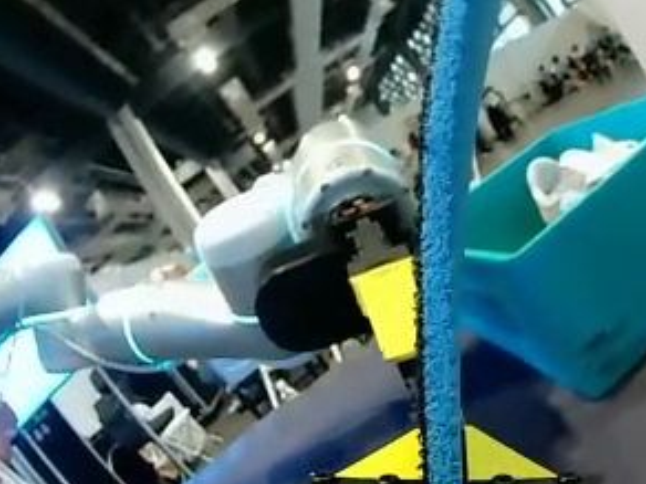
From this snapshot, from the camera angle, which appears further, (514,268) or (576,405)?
(576,405)

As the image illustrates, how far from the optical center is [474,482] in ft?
0.255

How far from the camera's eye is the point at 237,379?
3.316 m

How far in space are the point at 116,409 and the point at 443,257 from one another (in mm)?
3938

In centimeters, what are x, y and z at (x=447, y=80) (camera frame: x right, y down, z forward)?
(1.7, -2.3, 6.1)

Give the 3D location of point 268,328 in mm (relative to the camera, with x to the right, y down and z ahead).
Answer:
(-36, 55, 299)

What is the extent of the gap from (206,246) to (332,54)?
25.949ft

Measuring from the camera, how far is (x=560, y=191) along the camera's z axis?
0.479 m

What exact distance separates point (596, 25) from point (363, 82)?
395.0 cm

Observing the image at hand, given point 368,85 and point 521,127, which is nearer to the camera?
point 521,127

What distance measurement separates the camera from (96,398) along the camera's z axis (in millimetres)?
3899

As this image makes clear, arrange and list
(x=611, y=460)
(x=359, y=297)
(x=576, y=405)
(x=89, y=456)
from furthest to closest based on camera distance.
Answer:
(x=89, y=456), (x=576, y=405), (x=611, y=460), (x=359, y=297)

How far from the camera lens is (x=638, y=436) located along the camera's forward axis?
23.0 cm

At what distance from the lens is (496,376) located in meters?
0.430

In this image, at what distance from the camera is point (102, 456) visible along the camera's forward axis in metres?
2.901

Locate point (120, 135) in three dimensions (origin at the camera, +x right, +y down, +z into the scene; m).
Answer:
(-3.255, -1.621, 6.716)

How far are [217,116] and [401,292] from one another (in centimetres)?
818.8

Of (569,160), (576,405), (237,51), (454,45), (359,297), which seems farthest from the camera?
(237,51)

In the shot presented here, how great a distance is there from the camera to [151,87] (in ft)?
22.216

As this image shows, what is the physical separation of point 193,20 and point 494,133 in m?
4.886

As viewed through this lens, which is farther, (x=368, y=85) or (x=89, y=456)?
(x=368, y=85)

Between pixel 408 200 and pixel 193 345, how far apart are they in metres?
0.294

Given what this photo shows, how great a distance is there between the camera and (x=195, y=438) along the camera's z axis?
392.4 cm
